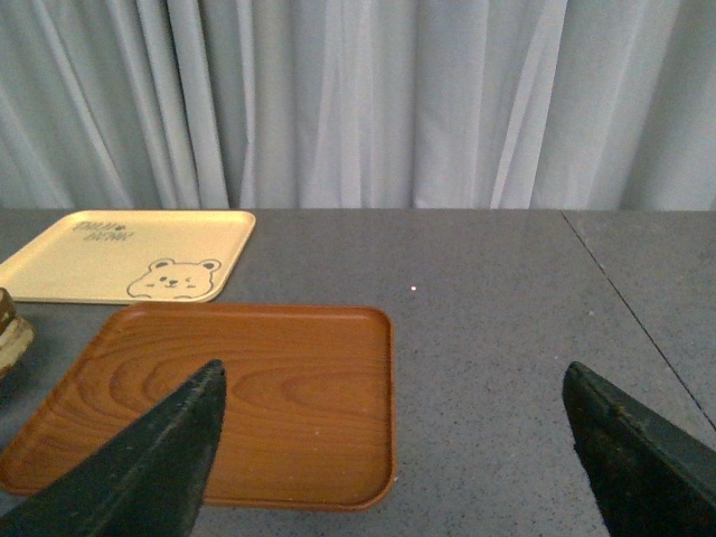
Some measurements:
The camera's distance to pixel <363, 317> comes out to 487 mm.
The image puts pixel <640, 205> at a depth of 702 mm.
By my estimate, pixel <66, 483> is 63 mm from the camera.
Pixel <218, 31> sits 584 mm from the camera.
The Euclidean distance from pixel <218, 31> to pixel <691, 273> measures 686 mm.
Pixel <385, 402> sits 393 mm from the camera.
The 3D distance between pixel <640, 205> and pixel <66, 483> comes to 817 mm.
